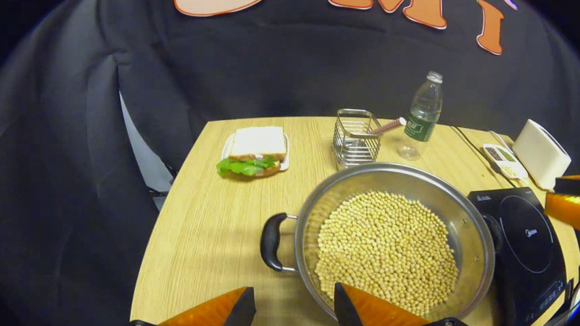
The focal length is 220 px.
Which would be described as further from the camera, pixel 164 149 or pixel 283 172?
pixel 164 149

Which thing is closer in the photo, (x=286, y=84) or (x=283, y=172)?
(x=283, y=172)

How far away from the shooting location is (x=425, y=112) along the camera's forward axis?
1.170 ft

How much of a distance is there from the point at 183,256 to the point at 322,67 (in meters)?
0.564

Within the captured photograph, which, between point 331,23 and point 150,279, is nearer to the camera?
point 150,279

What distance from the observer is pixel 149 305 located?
0.617 feet

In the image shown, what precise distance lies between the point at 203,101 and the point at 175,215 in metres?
0.423

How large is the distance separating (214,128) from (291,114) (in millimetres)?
227

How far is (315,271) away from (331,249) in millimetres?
45

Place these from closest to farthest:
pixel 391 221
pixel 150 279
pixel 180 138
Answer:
pixel 150 279 → pixel 391 221 → pixel 180 138

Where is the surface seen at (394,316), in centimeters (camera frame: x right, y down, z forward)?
(5.7, 9.1, 7.9)

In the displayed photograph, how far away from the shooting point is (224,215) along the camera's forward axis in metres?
0.323

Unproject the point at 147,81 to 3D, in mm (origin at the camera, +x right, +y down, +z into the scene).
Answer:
(-421, -293, 511)

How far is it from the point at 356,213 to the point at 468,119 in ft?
2.172

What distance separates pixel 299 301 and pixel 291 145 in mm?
347

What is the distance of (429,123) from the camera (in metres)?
0.363

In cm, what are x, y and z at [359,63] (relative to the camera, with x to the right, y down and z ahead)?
(18.4, -30.7, 51.0)

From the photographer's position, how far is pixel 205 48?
1.548 feet

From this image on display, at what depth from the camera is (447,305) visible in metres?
0.174

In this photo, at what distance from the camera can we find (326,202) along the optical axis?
0.300 metres

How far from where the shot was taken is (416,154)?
1.367 ft

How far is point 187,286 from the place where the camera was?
223mm

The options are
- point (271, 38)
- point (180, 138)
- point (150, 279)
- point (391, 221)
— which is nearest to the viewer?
point (150, 279)
